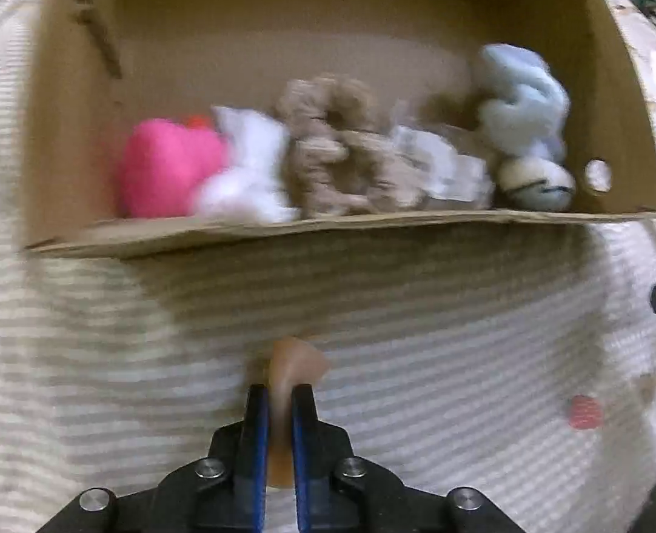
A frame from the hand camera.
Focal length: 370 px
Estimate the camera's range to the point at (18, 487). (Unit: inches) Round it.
It's roughly 4 inches from the lens.
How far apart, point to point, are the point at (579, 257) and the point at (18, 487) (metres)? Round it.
Estimated: 0.32 metres.
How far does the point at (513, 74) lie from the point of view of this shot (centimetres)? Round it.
I'd estimate 16 centimetres.
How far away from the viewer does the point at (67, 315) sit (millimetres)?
118 millimetres.
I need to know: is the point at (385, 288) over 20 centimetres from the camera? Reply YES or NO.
NO
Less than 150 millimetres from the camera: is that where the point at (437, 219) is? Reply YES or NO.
YES
